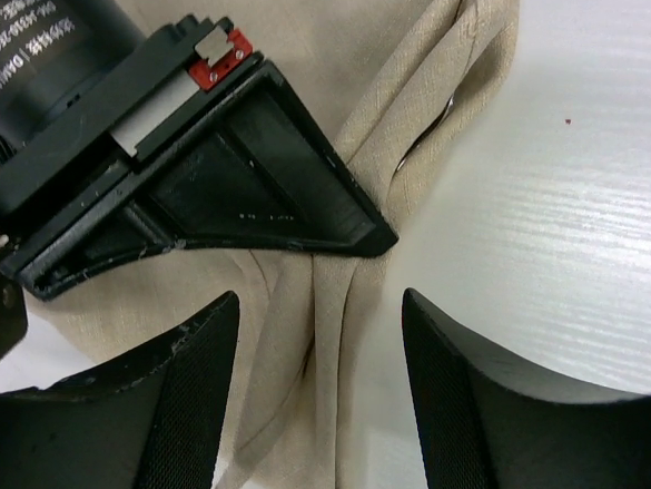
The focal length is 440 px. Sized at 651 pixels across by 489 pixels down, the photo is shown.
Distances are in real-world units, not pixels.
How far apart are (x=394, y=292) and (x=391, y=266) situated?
0.01m

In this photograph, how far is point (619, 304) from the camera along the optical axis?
15.7 cm

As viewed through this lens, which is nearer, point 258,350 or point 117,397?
point 117,397

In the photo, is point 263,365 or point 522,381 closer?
point 522,381

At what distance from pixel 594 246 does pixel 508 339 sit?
0.154 ft

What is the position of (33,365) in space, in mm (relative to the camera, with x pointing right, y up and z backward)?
(-177, -74, -260)

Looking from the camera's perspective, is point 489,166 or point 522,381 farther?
point 489,166

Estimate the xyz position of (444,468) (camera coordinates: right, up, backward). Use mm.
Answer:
(27, -50, -97)

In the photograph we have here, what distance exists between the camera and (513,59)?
0.591 feet

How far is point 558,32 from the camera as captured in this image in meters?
0.17

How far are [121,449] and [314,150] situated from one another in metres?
0.11

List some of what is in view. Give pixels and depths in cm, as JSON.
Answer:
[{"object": "small metallic glint", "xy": [443, 111], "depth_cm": 18.3}]

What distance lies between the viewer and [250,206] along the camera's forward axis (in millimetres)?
149

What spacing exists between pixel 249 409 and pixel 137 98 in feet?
0.43

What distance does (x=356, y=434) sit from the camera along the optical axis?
0.609ft

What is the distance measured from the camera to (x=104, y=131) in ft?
0.39

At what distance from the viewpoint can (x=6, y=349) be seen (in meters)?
0.17

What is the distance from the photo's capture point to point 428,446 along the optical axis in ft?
0.36
